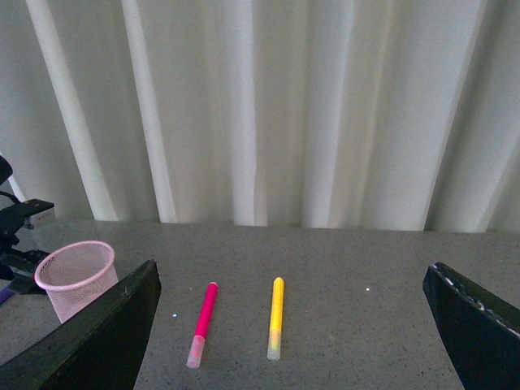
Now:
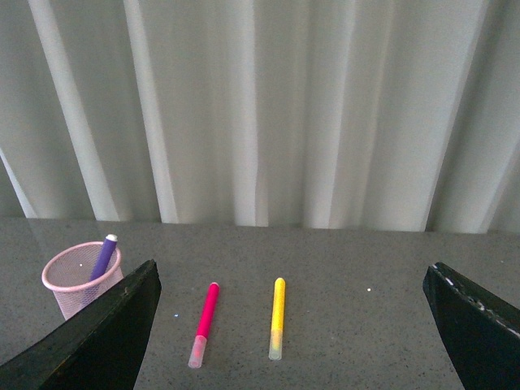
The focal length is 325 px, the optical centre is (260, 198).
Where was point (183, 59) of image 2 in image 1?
[181, 59]
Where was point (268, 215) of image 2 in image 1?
[267, 215]
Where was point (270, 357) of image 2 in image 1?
[268, 356]
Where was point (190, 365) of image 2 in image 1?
[188, 365]
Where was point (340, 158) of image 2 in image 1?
[339, 157]
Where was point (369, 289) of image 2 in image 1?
[368, 289]
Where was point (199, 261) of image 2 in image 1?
[198, 261]
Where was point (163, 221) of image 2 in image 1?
[162, 221]
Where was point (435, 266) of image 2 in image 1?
on the gripper
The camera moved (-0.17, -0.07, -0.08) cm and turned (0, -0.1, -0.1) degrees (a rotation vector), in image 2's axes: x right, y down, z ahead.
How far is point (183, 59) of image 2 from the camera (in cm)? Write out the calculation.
Match in image 1: (181, 59)
Lens distortion: small
Corrected for the turn = (181, 59) rotated by (0, 0.1, 0.1) degrees = (182, 59)
Disparity in x = 182 - 183 = -1 px, too small to triangulate
Depth by eye ≈ 52.9 cm
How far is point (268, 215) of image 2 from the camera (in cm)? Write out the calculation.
Match in image 1: (267, 215)
Lens distortion: small
Corrected for the turn = (267, 215) rotated by (0, 0.1, 0.1) degrees = (268, 215)
Disparity in x = 268 - 268 = 0 px, too small to triangulate
Depth by eye ≈ 67.6 cm
